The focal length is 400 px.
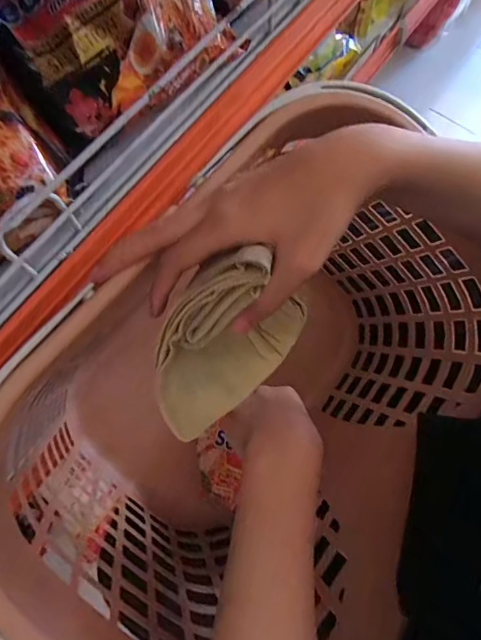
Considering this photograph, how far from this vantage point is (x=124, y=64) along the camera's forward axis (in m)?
0.200

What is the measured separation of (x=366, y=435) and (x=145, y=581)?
232 millimetres

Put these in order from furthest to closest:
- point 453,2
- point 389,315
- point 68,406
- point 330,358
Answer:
point 453,2, point 330,358, point 389,315, point 68,406

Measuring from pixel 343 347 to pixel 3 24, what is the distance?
483mm

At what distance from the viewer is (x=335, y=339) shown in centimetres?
54.7

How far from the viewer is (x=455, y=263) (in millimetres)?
352

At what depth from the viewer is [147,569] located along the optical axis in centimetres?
33.8

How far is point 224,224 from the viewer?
0.673ft

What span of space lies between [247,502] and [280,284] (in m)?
0.145

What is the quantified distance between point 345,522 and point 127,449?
241 mm

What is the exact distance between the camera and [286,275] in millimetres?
204

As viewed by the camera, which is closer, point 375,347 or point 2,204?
point 2,204

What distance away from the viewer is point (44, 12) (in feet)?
0.571

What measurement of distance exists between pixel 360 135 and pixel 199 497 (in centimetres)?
43.3

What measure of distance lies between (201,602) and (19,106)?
1.261 ft

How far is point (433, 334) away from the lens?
409 millimetres

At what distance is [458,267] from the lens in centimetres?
35.3

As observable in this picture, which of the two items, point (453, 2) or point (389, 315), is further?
point (453, 2)

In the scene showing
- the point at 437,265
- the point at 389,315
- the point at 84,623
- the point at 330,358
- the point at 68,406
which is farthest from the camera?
the point at 330,358

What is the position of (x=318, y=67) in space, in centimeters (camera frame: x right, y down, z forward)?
(11.0, -35.6, 52.8)

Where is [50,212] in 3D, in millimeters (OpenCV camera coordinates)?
(-103, -59, 204)

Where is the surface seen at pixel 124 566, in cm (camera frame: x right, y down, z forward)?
(-8.8, 18.4, 31.5)
